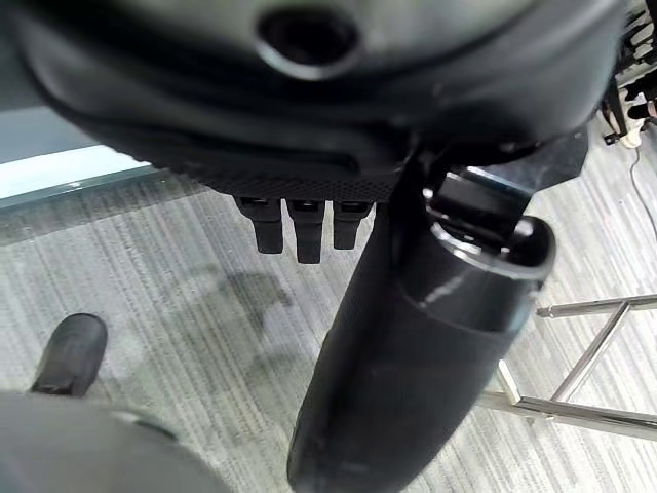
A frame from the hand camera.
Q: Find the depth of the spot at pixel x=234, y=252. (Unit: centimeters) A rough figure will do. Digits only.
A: 57
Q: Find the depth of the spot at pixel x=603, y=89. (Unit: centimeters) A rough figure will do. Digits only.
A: 6
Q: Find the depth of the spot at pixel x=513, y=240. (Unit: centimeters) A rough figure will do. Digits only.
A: 6
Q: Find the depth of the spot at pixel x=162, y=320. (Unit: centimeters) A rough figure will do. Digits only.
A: 50
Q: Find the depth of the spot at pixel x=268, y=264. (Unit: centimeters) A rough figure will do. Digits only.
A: 59
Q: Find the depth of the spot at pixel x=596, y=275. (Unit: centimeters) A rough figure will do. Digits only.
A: 103
